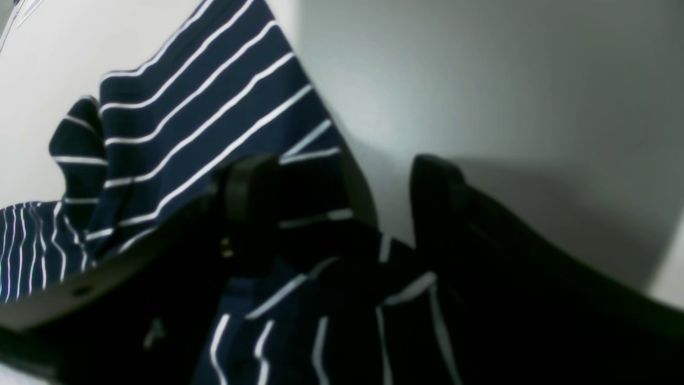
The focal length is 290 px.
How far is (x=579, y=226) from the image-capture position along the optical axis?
95 millimetres

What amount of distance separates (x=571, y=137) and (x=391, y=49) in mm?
81

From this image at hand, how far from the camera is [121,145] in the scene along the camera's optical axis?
0.173m

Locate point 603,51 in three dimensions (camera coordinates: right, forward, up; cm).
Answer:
(9.1, 10.1, 4.9)

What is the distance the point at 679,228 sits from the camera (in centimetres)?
8.5

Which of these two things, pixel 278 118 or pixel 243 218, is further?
pixel 278 118

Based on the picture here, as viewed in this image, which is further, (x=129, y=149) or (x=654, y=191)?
(x=129, y=149)

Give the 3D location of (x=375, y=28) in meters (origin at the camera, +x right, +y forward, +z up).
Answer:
(0.016, 0.140, 0.078)

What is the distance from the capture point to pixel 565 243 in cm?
9.5

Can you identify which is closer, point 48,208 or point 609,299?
point 609,299

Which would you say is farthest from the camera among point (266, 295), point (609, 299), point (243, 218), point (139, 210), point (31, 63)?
point (31, 63)

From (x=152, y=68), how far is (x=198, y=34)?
1.70 inches

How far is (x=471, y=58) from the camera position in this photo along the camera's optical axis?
0.119 meters

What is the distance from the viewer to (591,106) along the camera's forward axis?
0.099 m

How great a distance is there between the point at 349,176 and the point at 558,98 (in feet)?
0.264

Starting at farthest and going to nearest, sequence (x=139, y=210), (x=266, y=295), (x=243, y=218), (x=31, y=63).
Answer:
(x=31, y=63) > (x=139, y=210) > (x=266, y=295) > (x=243, y=218)

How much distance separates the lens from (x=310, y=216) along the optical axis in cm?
11.6

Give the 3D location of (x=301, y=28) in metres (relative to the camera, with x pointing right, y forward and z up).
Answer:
(-0.022, 0.159, 0.089)

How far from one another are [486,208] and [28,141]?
0.387m

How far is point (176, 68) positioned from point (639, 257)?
24.8cm

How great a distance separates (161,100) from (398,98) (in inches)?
6.13

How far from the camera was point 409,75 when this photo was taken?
5.05 inches

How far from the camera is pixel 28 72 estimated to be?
0.992 ft
